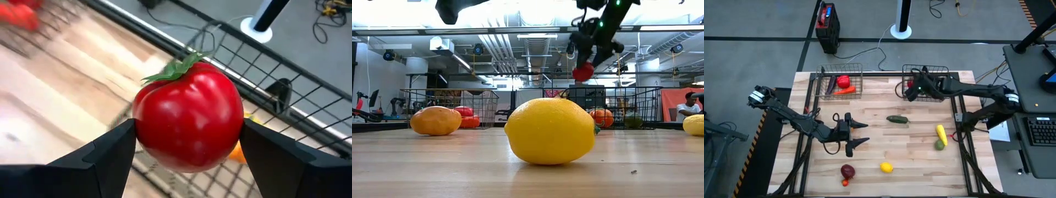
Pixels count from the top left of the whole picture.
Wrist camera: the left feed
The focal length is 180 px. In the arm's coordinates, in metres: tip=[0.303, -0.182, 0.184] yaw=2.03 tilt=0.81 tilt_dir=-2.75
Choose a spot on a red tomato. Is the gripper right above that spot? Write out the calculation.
Red tomato: at (189, 115)
Spot straight below the gripper: (192, 128)
Error right in the picture: about -0.006 m
Error up in the picture: about 0.000 m
Picture right, in the arm's axes = (cos(yaw), sin(yaw)) = (cos(2.03), sin(2.03)) = (-0.443, 0.896)
Picture up, in the arm's axes = (-sin(yaw), cos(yaw)) = (-0.896, -0.443)
Move = error right * picture right + error up * picture up = -0.006 * (-0.443, 0.896) + 0.000 * (-0.896, -0.443) = (0.003, -0.005) m
New position = tip + move = (0.303, -0.182) + (0.003, -0.005) = (0.306, -0.187) m
Length of the move = sqrt(0.003^2 + (-0.005)^2) = 0.006 m
Lined up (within 0.02 m)? 0.006 < 0.02, so yes
